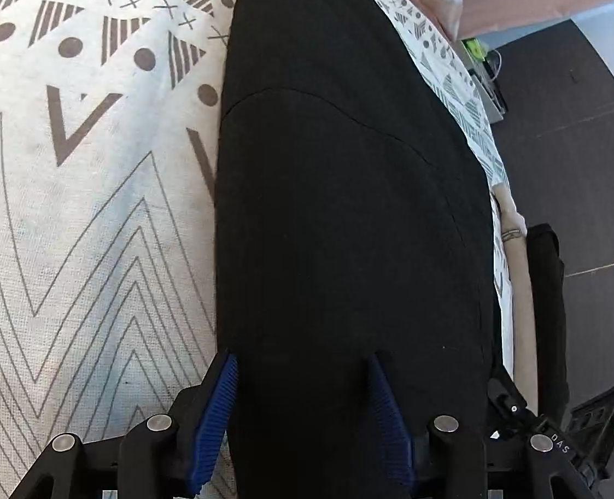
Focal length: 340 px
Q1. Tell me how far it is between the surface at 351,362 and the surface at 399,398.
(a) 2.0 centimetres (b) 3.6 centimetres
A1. b

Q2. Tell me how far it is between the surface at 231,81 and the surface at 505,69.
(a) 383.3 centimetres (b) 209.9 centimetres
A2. b

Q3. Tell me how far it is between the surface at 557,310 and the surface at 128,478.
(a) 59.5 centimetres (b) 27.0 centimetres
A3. a

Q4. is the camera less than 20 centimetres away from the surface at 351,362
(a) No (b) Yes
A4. b

